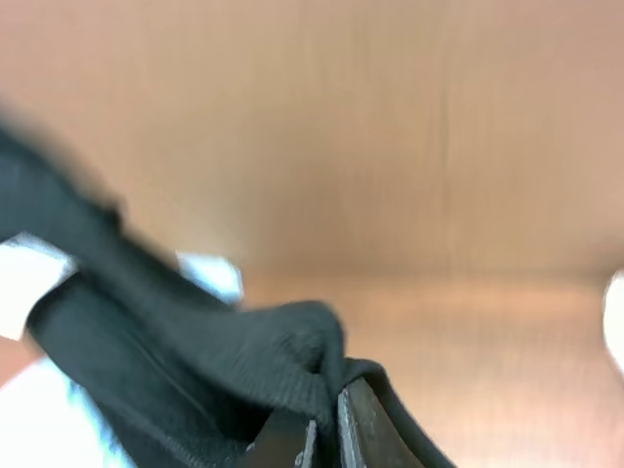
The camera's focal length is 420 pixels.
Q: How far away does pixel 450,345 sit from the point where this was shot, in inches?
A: 22in
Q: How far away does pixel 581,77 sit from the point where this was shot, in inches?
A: 17in
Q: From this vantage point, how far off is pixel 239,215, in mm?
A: 719mm
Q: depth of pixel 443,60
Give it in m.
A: 0.45m
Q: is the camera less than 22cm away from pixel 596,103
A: no
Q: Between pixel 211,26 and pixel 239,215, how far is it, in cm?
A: 31cm
